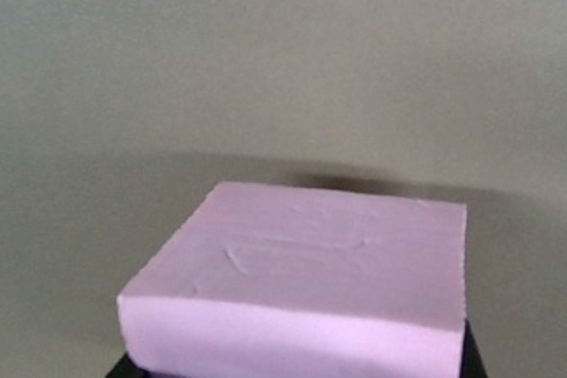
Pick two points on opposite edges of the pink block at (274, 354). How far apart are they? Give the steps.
True size ≈ 5.9 cm
Edges: (131, 354), (460, 354)
Size in pixels = 460 − 131 = 329 px
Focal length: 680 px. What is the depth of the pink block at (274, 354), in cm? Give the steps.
Depth = focal length × true size / size in pixels = 680 × 5.9 / 329 = 12.2 cm
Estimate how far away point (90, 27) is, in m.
0.206
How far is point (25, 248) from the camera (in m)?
0.220
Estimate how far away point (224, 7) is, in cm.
20.2
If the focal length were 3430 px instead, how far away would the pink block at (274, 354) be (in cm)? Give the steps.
Depth = focal length × true size / size in pixels = 3430 × 5.9 / 329 = 61.5 cm
